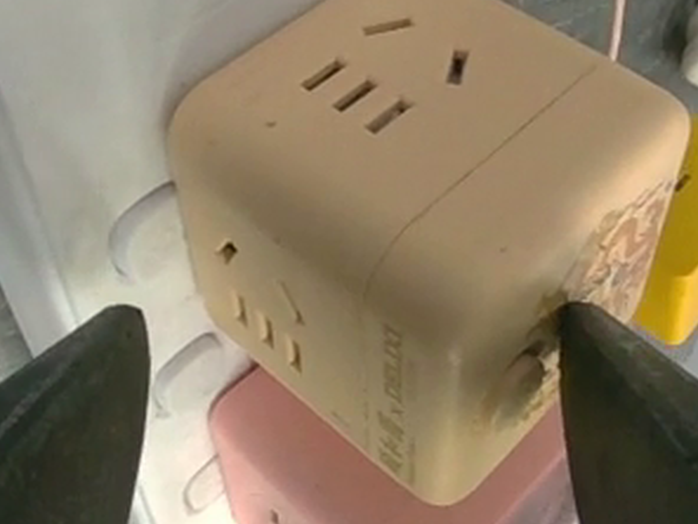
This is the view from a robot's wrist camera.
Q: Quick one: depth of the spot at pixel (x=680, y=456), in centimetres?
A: Roughly 9.1 centimetres
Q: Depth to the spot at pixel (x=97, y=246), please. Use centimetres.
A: Roughly 15.3 centimetres
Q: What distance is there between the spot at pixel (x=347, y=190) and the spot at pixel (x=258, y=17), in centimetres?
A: Roughly 3.6 centimetres
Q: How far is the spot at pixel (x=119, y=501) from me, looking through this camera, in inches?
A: Roughly 5.0 inches
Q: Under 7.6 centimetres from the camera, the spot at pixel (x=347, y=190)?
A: No
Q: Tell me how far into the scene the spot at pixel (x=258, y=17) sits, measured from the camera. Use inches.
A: Roughly 6.0 inches
